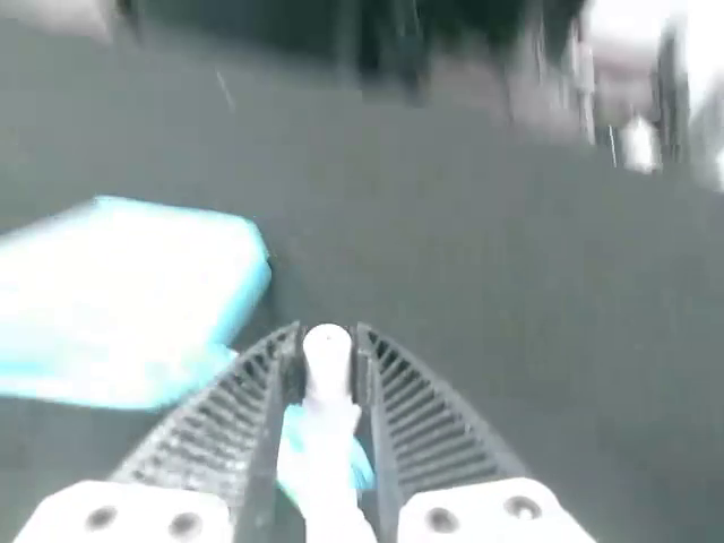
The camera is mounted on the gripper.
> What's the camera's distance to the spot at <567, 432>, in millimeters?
326 mm
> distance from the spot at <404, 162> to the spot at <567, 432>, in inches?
10.0 in
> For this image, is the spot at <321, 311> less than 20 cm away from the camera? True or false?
false
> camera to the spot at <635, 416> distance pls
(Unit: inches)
13.0 in
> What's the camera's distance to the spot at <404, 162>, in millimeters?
457 mm
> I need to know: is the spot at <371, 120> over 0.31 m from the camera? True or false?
true
